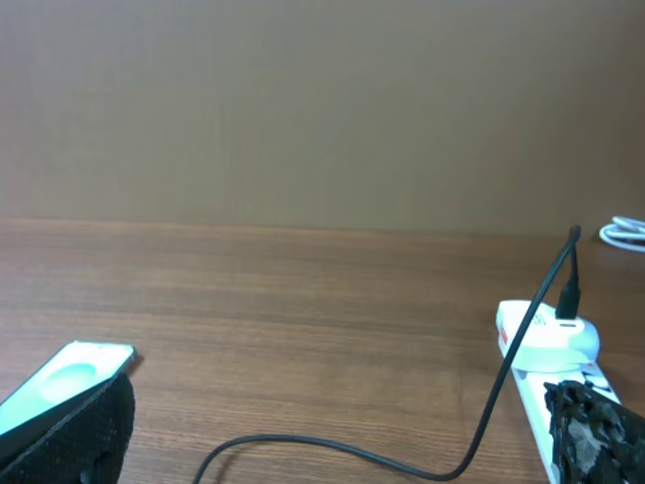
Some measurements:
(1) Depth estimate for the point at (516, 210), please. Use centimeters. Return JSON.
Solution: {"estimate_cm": 60.7}
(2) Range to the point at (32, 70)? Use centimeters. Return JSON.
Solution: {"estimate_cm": 60.7}
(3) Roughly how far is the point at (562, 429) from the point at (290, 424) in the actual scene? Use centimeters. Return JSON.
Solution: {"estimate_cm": 26.4}
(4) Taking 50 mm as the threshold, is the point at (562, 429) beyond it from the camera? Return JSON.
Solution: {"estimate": true}
